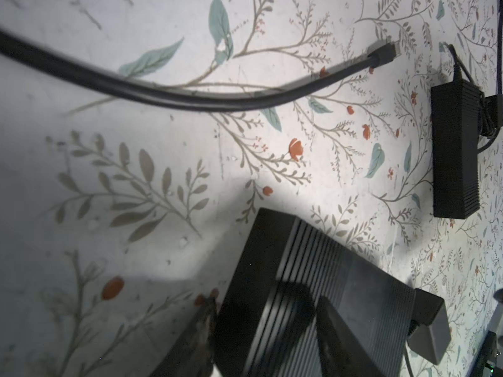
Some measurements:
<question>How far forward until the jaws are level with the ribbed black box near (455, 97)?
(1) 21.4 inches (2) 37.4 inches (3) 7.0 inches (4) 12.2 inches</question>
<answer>3</answer>
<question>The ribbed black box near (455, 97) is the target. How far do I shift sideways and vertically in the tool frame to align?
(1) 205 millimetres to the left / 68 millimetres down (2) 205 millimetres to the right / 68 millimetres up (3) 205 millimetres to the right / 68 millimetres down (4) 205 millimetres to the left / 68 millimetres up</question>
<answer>2</answer>
